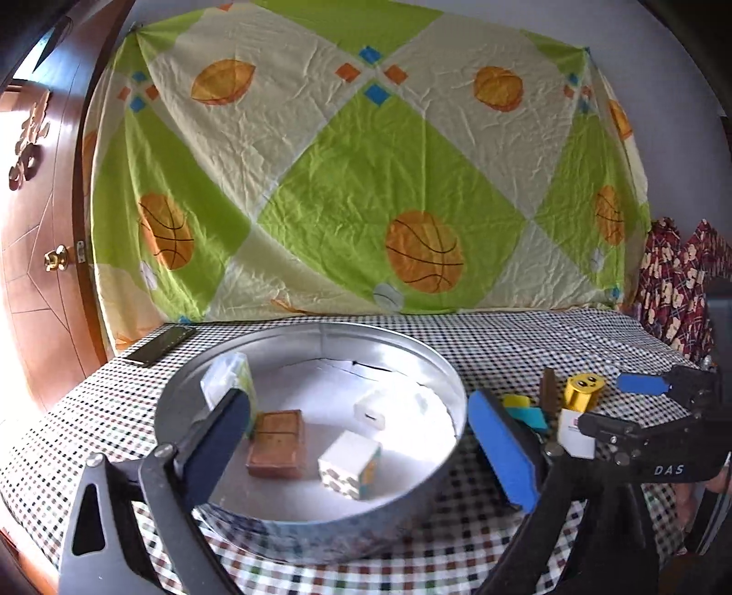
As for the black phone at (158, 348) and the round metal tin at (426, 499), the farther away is the black phone.
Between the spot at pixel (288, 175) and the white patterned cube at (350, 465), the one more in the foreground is the white patterned cube at (350, 465).
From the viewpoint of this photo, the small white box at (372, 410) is 10 inches away.
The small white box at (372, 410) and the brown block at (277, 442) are 4 inches apart.
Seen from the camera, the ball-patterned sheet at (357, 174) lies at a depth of 17 inches.
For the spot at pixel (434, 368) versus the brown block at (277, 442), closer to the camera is the brown block at (277, 442).
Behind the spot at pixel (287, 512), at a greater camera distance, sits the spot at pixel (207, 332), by 13 inches.
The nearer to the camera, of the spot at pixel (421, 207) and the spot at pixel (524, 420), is the spot at pixel (524, 420).
